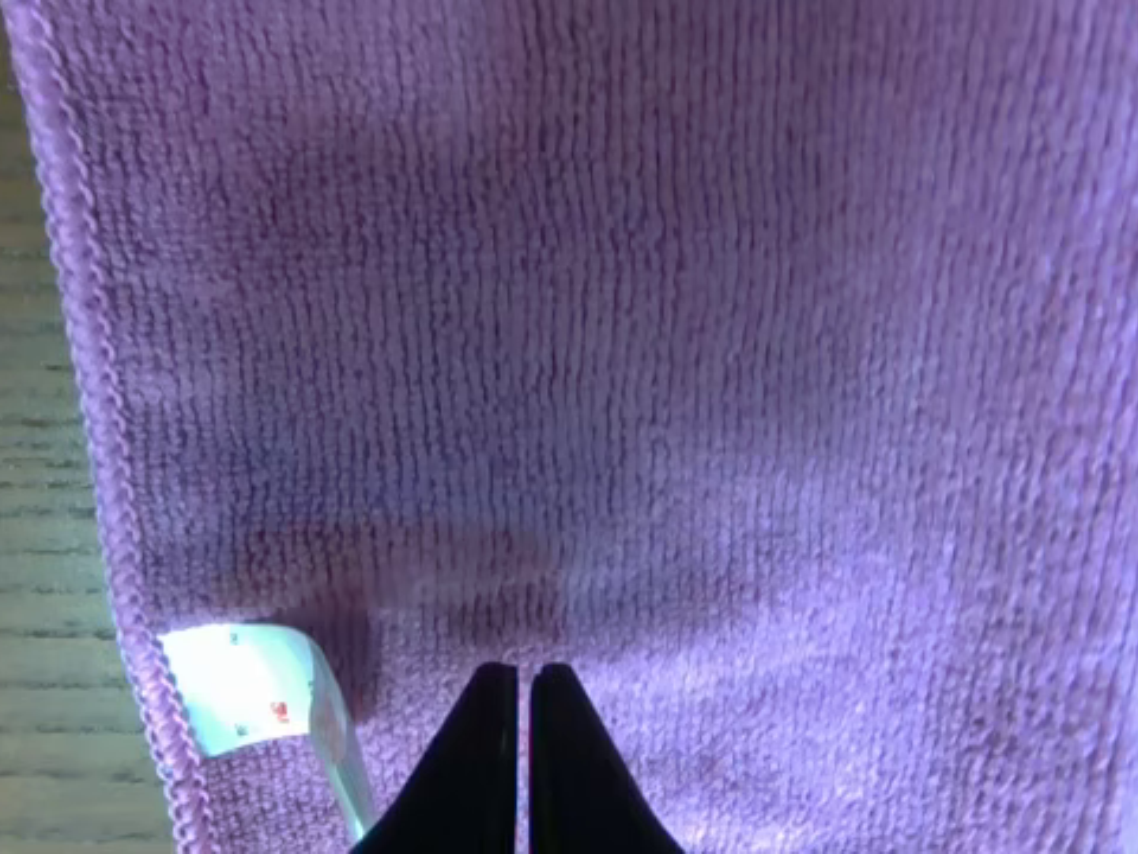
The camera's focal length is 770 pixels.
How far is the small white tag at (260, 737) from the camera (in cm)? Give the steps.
Physical size: about 2.0 cm
Edges: (209, 756), (345, 707)
Size in pixels = sqrt((345 - 209)^2 + (756 - 707)^2) = 145 px
Distance from the camera = focal length * physical size / size in pixels = 770 * 2.0 / 145 = 10.6 cm
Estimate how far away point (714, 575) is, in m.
0.10
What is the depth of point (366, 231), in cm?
8.7
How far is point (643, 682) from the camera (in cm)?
10.2
